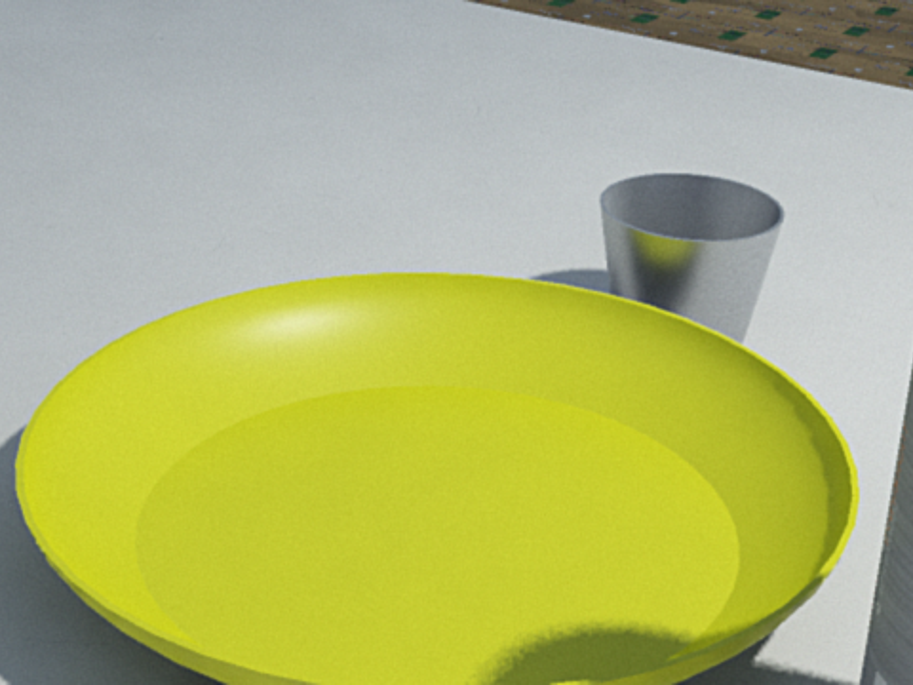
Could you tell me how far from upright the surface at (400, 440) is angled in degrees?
90
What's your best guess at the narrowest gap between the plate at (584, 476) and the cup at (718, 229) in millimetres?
12
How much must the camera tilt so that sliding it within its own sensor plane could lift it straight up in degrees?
26
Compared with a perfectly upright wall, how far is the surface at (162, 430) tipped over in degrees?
55
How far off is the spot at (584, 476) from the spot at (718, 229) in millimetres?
124
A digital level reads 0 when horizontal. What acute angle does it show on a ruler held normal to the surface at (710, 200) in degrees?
10
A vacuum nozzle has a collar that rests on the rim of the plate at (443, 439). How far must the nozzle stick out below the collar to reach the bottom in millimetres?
24
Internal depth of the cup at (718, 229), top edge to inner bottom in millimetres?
40
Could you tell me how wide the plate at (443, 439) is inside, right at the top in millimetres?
197
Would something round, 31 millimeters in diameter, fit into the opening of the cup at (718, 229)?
Yes.
